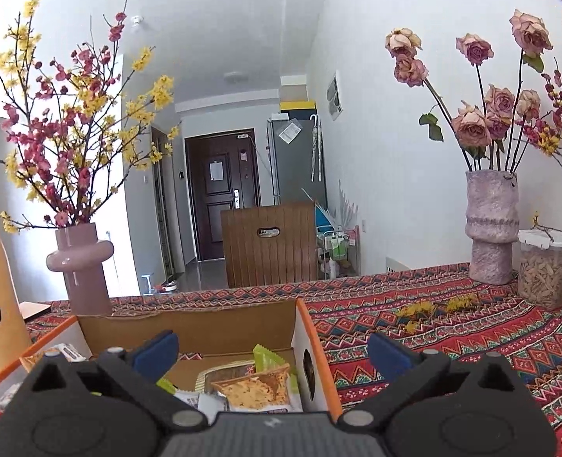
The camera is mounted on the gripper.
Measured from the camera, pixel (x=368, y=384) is 0.3 metres away.
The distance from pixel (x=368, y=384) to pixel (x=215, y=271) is 3.9 metres.
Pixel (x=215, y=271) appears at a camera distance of 4.0 metres.
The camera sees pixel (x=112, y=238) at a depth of 2.6 metres.
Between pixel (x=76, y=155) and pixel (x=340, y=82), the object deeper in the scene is pixel (x=340, y=82).
